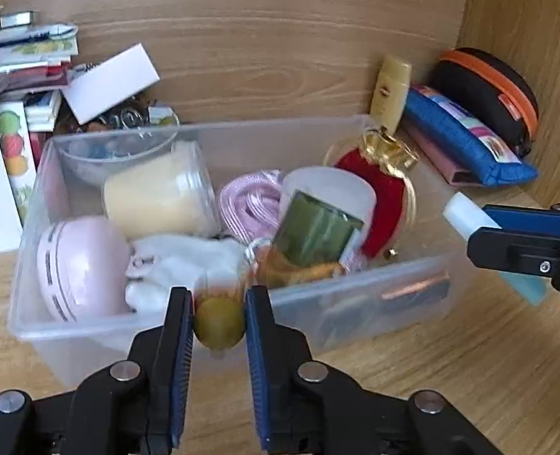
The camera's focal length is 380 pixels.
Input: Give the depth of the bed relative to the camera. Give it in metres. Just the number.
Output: no bed visible
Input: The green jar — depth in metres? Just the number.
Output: 0.186
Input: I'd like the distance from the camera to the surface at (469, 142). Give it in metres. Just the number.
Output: 0.371
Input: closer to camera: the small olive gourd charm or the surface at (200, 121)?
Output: small olive gourd charm
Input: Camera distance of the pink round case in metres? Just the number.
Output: 0.162
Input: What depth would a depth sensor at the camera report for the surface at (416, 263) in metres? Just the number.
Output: 0.188
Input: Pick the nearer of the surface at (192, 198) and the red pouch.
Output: surface at (192, 198)
